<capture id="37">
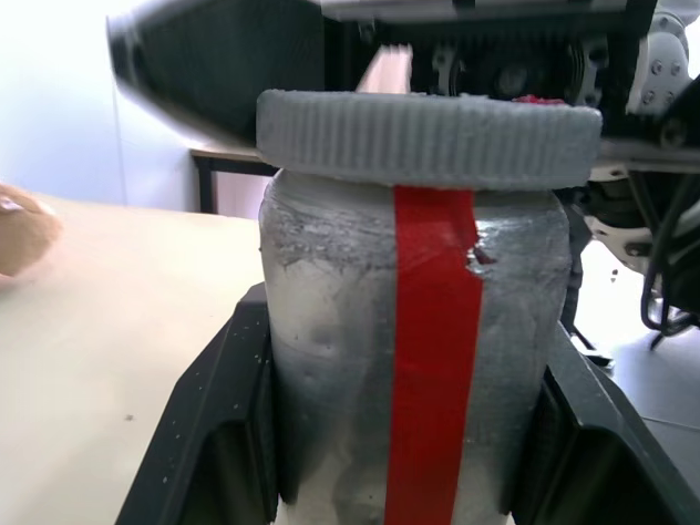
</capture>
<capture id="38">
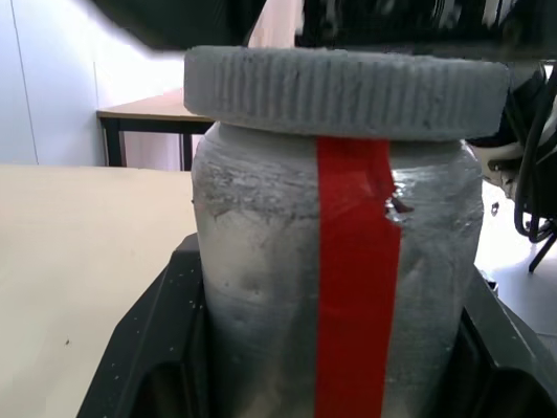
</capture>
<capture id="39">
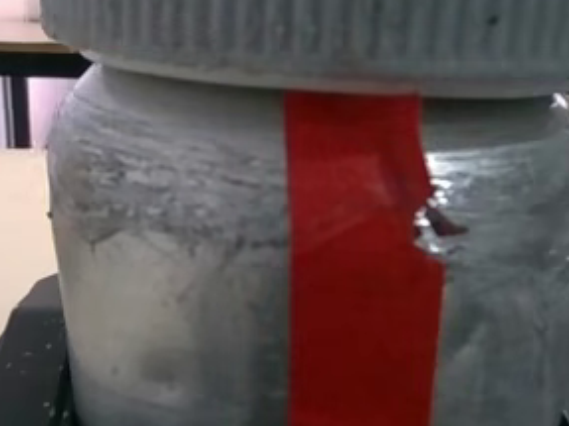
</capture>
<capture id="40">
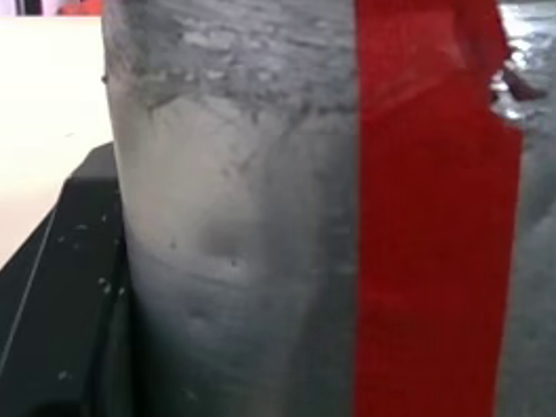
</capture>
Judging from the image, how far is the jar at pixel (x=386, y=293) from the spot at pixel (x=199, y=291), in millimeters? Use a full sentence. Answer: The jar at pixel (x=386, y=293) and the spot at pixel (x=199, y=291) are 14 mm apart.
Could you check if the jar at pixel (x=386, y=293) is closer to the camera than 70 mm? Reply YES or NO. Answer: YES.
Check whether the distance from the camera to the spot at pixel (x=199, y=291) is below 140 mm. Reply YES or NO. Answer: YES.
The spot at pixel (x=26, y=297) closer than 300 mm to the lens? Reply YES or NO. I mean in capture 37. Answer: NO.
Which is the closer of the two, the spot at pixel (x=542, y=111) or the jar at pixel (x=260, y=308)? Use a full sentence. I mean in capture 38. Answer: Checking the spot at pixel (x=542, y=111) against the jar at pixel (x=260, y=308), the one with less depth is the jar at pixel (x=260, y=308).
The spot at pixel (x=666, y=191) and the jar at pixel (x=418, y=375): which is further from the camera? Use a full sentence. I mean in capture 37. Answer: Looking at the spot at pixel (x=666, y=191) and the jar at pixel (x=418, y=375), the one further back is the spot at pixel (x=666, y=191).
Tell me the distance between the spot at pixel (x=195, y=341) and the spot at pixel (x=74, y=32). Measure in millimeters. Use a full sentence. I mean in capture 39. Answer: A string stretched from the spot at pixel (x=195, y=341) to the spot at pixel (x=74, y=32) would measure 26 mm.
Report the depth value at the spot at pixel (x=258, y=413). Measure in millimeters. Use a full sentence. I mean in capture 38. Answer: Measured from the camera, the spot at pixel (x=258, y=413) is 63 mm away.
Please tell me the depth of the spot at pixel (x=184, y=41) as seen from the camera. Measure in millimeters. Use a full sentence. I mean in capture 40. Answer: The distance between the lens and the spot at pixel (x=184, y=41) is 57 mm.
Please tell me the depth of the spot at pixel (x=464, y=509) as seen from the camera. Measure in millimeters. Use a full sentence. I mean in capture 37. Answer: The distance from the camera to the spot at pixel (x=464, y=509) is 64 mm.
